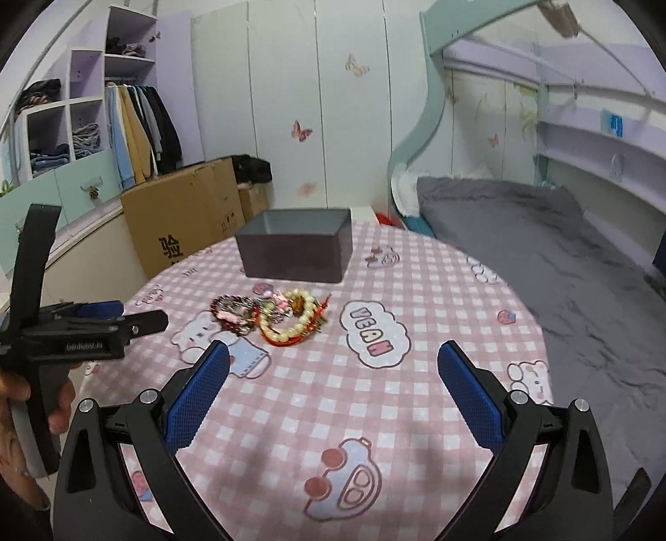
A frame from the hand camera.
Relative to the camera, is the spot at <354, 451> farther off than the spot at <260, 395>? No.
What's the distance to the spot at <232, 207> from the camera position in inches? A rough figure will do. 41 inches.
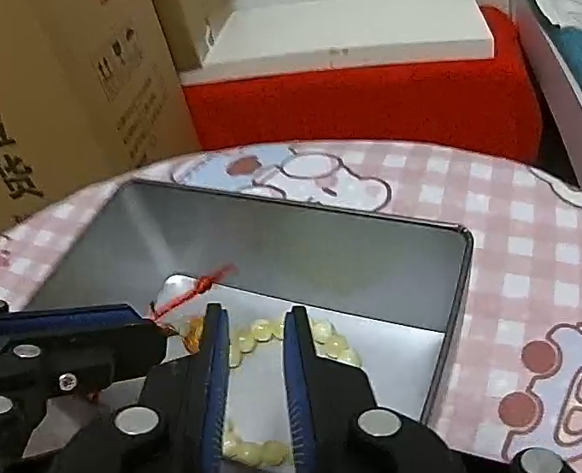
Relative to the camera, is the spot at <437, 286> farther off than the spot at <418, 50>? No.
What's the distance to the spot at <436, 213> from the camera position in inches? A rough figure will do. 10 inches.
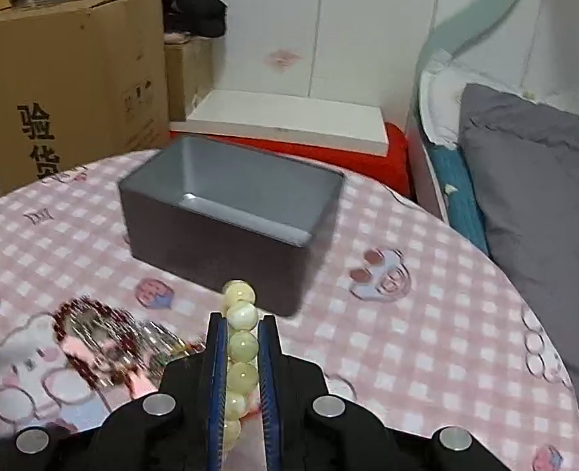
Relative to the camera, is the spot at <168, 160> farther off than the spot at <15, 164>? No.
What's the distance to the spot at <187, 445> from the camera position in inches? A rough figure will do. 3 inches.
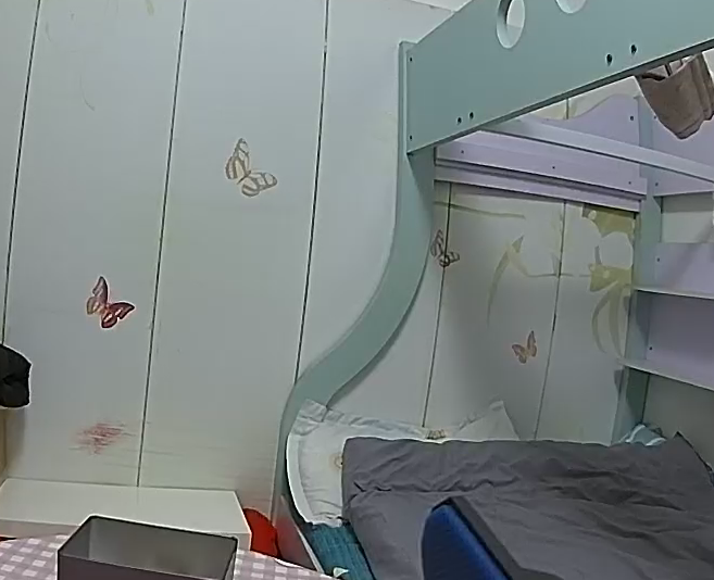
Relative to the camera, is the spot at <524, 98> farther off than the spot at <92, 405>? No.
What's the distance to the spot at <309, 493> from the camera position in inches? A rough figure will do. 62 inches.
